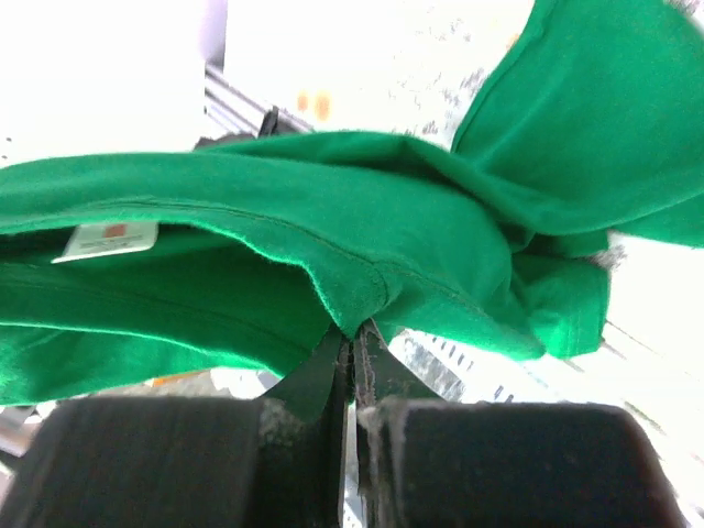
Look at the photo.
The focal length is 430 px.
I want to know how far the t-shirt at (331,220) is from the camera. [meters]
Looking through the camera, the t-shirt at (331,220) is about 0.148m away.
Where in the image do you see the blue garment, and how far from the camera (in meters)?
I don't see a blue garment.
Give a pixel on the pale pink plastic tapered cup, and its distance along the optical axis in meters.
The camera can't see the pale pink plastic tapered cup from here.
Is there a white label in view?
Yes.
Range to point (331,496)? [meters]
Looking through the camera, point (331,496) is about 0.065m away.
